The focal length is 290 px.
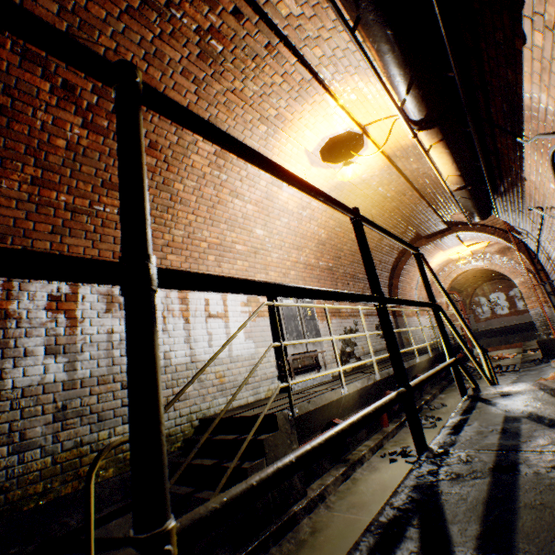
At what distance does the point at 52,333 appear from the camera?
10.1 ft

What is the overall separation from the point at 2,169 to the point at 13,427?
243 cm

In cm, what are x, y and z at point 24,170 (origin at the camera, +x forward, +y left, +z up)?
(303, 257, 109)

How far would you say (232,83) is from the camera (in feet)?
11.5

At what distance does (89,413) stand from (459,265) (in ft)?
54.1

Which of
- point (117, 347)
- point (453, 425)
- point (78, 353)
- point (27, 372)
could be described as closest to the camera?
point (453, 425)

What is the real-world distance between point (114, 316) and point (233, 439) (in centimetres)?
200

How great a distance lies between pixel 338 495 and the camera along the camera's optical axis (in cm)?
321

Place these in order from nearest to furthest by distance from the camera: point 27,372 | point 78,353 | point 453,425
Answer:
1. point 453,425
2. point 27,372
3. point 78,353

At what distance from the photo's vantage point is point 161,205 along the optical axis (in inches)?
162

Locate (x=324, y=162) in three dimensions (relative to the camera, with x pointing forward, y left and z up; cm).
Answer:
(526, -85, 206)

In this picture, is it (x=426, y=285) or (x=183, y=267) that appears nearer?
(x=426, y=285)

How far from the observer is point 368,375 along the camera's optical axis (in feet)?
17.0

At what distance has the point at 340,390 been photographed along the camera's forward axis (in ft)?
13.8

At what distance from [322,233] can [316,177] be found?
5.35 feet

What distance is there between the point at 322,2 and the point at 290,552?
495 centimetres

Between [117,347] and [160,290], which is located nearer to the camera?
[117,347]

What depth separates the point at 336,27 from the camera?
308cm

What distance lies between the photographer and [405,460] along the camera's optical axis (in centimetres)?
371

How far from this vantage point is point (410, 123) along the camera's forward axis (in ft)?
10.3

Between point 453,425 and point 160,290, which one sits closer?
point 453,425

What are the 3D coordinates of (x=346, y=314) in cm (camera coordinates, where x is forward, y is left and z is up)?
(805, -191, -100)

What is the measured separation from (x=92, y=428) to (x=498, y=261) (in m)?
16.7
